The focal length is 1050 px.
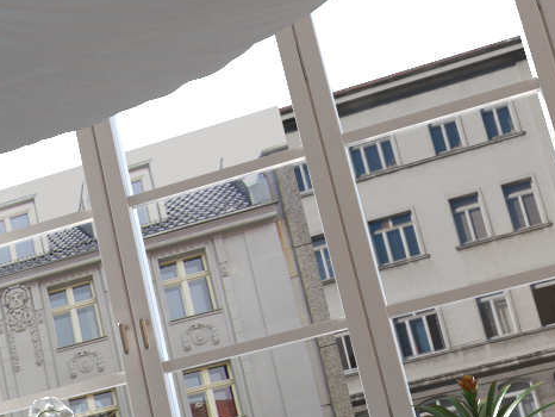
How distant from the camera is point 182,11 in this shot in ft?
3.44

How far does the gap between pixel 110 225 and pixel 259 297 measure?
5737 centimetres

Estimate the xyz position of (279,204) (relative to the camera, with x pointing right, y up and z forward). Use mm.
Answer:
(65, 220, 60625)

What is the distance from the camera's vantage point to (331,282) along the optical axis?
198 feet

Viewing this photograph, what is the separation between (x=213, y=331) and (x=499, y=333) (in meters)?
15.9

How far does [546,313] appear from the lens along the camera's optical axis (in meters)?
55.9

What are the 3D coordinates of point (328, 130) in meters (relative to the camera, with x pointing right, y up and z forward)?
(0.15, 0.23, 3.18)

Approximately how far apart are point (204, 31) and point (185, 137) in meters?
61.5

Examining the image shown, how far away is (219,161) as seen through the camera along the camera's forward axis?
202 feet

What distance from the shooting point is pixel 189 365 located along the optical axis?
10.3ft

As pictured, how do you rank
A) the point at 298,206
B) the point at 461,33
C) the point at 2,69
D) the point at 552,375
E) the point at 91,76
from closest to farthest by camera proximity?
the point at 2,69 < the point at 91,76 < the point at 461,33 < the point at 552,375 < the point at 298,206

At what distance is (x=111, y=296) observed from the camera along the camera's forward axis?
126 inches

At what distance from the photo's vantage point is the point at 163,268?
203ft

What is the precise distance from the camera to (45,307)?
6303 cm

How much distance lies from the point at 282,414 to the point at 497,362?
12.0 meters

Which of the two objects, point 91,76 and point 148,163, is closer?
point 91,76

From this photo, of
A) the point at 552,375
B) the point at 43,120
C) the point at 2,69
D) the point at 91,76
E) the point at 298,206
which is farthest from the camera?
the point at 298,206

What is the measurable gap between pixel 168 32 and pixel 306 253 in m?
58.9

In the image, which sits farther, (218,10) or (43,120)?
(43,120)

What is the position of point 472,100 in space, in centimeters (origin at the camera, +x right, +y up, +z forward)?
(56, 31, 314)

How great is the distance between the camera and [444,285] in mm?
58159

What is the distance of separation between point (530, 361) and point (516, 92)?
54797 millimetres

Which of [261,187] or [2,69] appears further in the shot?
[261,187]
